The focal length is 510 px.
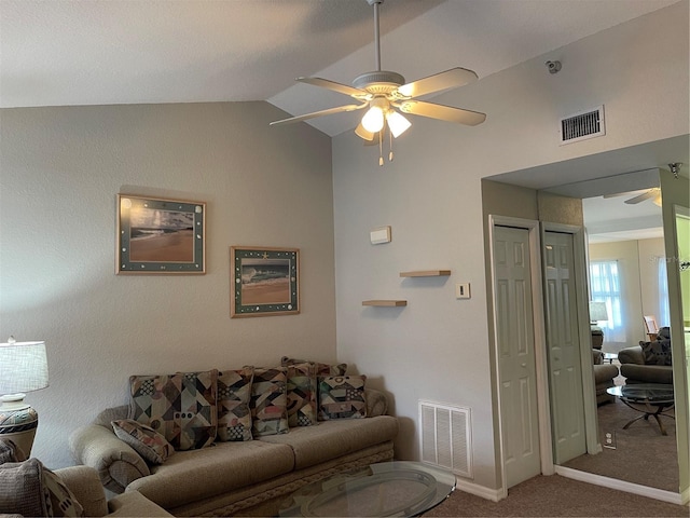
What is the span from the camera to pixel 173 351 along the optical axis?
378 centimetres

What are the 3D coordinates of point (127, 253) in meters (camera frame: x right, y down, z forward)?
(-1.55, -0.04, 3.61)

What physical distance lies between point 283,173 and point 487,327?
220 cm

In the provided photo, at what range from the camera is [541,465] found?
3969 mm

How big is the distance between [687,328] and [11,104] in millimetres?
4628

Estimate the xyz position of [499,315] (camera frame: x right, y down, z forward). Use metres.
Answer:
(1.13, 0.41, 3.71)

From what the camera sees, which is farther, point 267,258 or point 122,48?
point 267,258

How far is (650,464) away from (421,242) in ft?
7.23

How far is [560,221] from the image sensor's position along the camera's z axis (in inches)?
159

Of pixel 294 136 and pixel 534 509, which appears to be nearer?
pixel 534 509

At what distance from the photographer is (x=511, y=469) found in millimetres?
3703

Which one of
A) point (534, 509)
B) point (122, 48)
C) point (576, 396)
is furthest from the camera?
point (576, 396)

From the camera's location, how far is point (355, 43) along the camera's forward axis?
331 centimetres

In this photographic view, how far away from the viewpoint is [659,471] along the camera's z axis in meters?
3.37

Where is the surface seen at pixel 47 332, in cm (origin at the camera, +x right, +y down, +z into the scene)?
(-191, 47, 325)

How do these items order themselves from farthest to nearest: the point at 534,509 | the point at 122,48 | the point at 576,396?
the point at 576,396, the point at 534,509, the point at 122,48

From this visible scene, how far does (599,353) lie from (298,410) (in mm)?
2341

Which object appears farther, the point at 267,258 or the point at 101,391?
the point at 267,258

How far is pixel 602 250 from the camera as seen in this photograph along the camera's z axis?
3.92m

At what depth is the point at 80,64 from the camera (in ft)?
9.32

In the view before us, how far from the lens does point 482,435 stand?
11.8 ft

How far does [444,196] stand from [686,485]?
8.19 ft

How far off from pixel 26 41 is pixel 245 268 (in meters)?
2.21
